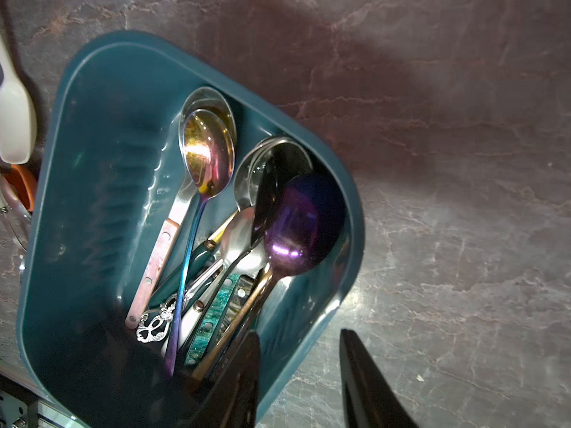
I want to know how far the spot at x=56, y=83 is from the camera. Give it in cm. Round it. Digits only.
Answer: 20
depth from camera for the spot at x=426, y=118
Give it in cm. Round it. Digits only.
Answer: 14
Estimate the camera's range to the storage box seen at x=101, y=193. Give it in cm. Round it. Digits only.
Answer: 17
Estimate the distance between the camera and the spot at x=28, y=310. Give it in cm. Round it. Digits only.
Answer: 17
